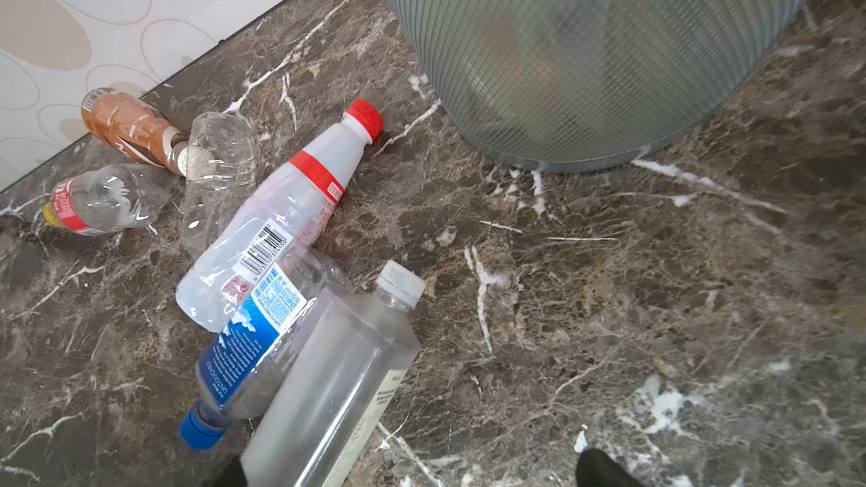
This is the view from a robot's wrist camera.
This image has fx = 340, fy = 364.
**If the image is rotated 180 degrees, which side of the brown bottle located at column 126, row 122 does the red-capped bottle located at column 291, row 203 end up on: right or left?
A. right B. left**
B

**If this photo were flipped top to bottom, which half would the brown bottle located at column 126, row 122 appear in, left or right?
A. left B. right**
A

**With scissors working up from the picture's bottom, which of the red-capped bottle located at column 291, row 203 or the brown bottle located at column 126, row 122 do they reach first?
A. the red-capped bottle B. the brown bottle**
A

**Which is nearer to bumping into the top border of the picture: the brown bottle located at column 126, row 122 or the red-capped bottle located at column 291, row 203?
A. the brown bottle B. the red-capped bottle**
A

